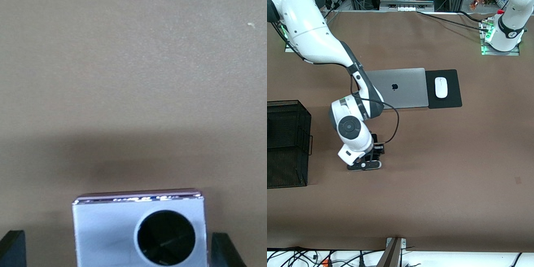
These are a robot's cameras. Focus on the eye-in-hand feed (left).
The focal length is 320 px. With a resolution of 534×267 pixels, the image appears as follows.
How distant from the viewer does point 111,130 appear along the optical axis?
0.185 metres

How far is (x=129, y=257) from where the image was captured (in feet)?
0.566

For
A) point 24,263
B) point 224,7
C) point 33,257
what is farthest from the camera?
point 33,257

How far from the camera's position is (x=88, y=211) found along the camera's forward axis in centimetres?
17.2

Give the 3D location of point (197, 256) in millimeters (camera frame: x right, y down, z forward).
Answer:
(34, 66, 170)

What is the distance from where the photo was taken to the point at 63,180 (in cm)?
19.0

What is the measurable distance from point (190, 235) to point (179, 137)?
0.176 feet

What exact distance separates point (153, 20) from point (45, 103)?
0.078m

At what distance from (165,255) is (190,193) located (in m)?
0.035

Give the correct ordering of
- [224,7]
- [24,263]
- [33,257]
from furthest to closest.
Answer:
[33,257], [224,7], [24,263]

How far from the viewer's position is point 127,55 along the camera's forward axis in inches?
7.08

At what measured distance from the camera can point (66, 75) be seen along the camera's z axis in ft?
0.601

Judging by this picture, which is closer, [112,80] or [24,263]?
[24,263]

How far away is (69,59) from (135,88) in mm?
42

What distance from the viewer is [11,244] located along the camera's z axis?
138 millimetres

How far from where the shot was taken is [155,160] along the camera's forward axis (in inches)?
7.32

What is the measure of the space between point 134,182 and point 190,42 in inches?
3.44

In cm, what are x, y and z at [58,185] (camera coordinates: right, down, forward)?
(-4.5, 3.1, 19.1)

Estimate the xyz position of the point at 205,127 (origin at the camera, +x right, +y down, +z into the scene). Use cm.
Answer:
(4.2, -0.4, 18.2)

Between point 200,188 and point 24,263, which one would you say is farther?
point 200,188

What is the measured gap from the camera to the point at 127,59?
180 mm

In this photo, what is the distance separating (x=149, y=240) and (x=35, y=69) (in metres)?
0.116
